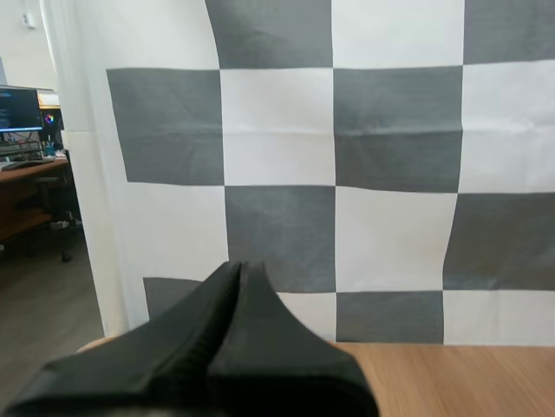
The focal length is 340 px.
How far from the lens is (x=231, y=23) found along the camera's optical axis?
419mm

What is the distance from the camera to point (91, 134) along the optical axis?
0.477m

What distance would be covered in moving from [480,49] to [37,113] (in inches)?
130.73

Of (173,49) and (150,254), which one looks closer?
(173,49)

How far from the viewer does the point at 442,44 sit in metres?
0.395

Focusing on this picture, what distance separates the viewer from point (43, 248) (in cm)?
277.2

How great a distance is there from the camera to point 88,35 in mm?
441

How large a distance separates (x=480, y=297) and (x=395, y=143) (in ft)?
0.856

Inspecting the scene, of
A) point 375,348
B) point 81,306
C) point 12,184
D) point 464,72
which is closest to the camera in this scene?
point 464,72

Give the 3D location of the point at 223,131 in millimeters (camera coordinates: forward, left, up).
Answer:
(455, 81, 102)

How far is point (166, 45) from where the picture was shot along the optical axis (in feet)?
1.430

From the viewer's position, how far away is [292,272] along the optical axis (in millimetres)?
493

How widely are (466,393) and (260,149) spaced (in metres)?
0.397

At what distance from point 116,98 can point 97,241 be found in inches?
8.60

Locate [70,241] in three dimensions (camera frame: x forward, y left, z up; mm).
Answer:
(2909, 1854, -293)

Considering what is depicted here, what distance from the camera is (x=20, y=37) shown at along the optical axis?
9.468ft

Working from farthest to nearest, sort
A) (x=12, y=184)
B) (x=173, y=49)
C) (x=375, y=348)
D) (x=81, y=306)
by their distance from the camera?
(x=12, y=184) → (x=81, y=306) → (x=375, y=348) → (x=173, y=49)

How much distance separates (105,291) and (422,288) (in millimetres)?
491

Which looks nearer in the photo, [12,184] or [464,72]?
[464,72]

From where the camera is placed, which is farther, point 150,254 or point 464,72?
point 150,254

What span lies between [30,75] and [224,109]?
346.9 cm

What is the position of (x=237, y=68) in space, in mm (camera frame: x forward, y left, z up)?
(432, 60, 179)

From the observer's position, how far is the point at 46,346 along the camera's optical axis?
1.565 meters
